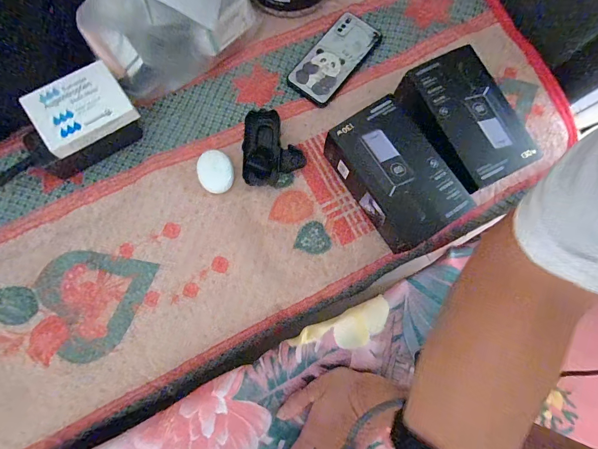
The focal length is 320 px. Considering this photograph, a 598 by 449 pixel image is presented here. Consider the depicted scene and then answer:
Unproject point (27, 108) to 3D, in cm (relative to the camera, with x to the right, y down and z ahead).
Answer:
(-33.9, -14.5, 39.4)

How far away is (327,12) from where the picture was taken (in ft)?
1.736

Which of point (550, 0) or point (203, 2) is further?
point (550, 0)

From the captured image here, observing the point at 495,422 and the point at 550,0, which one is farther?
the point at 550,0

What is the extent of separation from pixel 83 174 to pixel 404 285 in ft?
1.553

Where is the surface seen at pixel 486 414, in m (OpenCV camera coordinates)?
(0.123, 0.124, 0.207)

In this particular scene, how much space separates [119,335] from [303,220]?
0.918 feet

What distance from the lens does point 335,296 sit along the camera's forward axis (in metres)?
0.461

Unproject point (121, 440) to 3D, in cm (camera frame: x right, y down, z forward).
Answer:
(-20.7, 25.2, 36.8)

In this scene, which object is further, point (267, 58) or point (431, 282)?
point (267, 58)

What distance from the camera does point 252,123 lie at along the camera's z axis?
1.505ft

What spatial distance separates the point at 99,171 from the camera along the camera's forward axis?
0.452 meters

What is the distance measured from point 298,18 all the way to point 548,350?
1.795 ft

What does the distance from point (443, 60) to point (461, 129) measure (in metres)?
0.101

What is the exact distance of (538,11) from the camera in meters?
0.493

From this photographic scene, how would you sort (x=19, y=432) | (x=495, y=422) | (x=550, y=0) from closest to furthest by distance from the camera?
(x=495, y=422), (x=19, y=432), (x=550, y=0)

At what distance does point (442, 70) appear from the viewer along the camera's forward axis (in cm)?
41.6

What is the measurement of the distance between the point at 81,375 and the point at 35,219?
218 mm

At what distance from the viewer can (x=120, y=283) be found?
16.09 inches

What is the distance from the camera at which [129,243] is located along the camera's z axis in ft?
1.375

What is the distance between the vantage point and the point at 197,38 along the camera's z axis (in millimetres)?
435

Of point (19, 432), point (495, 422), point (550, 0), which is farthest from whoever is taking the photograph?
point (550, 0)

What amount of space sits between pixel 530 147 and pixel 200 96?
1.520ft
